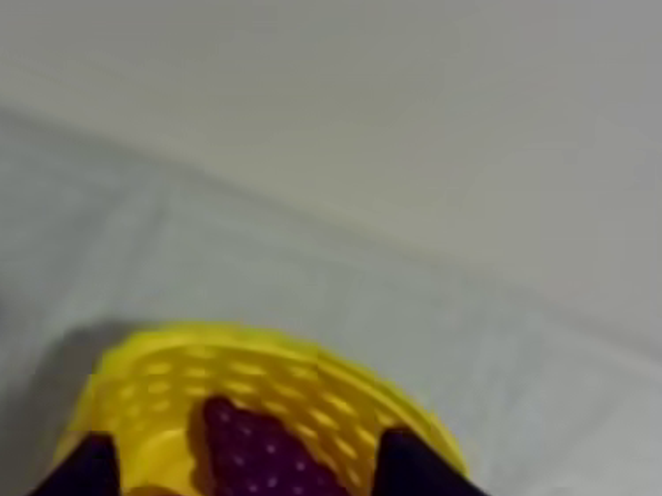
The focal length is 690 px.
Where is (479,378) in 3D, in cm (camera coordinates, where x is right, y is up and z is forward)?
(10.7, -9.2, 47.6)

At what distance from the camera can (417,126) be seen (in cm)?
41.0

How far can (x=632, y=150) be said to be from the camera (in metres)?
0.381

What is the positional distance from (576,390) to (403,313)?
0.153 meters

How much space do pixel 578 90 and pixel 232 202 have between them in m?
0.249

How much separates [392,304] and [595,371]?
0.180 meters

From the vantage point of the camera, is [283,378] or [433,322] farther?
[433,322]

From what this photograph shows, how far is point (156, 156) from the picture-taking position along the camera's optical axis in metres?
0.475

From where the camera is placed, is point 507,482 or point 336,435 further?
point 507,482

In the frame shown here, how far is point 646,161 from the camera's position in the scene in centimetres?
38.4

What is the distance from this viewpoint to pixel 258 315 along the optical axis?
44.8 cm

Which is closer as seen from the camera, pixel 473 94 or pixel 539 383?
pixel 473 94

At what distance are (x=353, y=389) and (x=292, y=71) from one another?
0.608 feet

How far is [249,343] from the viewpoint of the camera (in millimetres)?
356

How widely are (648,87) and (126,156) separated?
349 millimetres

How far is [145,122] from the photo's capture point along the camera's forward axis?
457mm

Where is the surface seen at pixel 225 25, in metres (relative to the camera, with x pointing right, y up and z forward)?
(-0.058, 0.127, 0.373)

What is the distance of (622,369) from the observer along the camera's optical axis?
51.6 cm

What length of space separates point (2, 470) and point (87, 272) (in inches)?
5.52

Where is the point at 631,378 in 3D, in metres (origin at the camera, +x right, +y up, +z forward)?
(0.249, -0.104, 0.515)

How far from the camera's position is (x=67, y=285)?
41.7 centimetres
